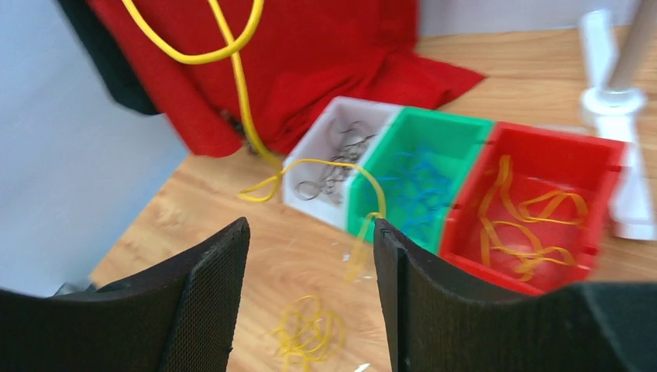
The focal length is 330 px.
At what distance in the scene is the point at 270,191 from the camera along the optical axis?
57.5 centimetres

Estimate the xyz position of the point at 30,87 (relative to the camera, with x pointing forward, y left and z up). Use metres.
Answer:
(0.548, 0.489, 0.161)

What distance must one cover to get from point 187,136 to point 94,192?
1.137ft

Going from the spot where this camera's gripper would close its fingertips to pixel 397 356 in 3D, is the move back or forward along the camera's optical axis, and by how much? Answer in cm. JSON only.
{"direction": "back", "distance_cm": 5.0}

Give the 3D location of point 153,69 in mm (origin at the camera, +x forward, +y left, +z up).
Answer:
(391, 203, 135)

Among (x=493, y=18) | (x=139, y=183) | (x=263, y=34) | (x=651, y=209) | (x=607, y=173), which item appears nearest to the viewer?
(x=607, y=173)

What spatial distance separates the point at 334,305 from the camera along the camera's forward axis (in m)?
0.411

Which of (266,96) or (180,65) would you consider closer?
(180,65)

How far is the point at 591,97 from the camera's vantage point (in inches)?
16.07

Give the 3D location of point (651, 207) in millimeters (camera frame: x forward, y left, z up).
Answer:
(340, -336, -24)

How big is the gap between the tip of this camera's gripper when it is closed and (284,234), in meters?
0.368

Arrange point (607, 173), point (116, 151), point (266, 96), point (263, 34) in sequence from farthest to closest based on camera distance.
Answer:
point (116, 151), point (266, 96), point (263, 34), point (607, 173)

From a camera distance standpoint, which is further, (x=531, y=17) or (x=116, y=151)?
(x=116, y=151)

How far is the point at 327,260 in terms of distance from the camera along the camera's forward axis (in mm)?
453

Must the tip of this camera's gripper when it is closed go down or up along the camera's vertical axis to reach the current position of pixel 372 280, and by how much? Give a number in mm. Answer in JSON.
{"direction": "down", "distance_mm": 100}

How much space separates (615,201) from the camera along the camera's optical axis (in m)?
0.336

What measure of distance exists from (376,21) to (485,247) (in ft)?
1.343

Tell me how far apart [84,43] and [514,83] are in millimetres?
591

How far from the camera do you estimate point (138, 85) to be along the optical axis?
0.421m

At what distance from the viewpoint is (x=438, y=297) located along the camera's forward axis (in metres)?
0.066

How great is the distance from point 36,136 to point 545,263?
2.551 feet

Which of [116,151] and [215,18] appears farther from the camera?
[116,151]

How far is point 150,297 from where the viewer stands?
65mm

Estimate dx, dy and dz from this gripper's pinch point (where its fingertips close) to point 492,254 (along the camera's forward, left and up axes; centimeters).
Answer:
(21.9, -19.2, -5.9)

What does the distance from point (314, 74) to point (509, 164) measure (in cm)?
33.2

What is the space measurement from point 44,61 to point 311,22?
45.7 centimetres

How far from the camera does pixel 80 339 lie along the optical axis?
50 mm
